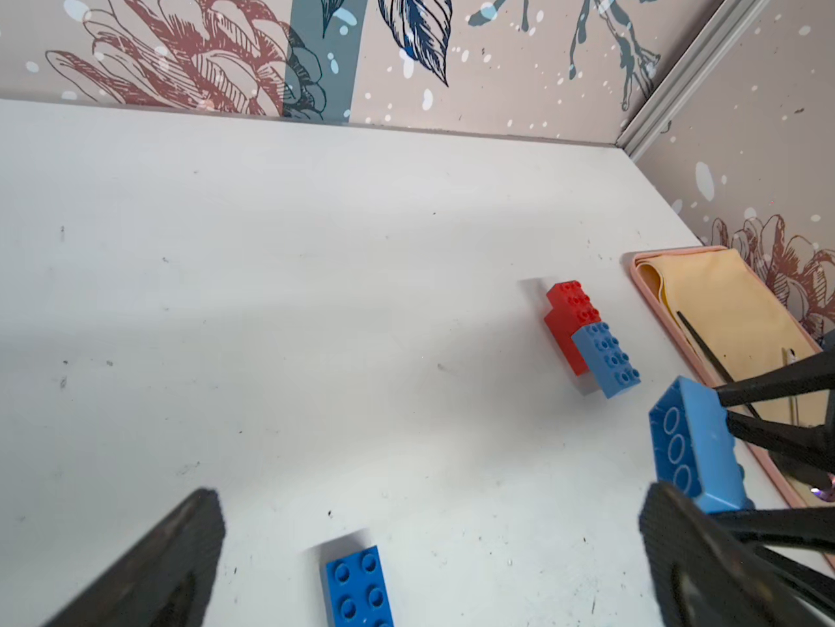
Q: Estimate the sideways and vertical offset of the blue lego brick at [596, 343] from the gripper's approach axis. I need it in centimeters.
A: Right by 16.2 cm, down by 17.0 cm.
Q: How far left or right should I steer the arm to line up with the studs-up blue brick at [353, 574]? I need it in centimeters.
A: Left by 4.2 cm.
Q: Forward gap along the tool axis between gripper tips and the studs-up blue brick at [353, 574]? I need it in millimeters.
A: 85 mm.
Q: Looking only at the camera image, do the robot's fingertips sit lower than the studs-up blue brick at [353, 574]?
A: No.
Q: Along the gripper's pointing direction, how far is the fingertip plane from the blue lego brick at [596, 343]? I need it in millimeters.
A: 275 mm.
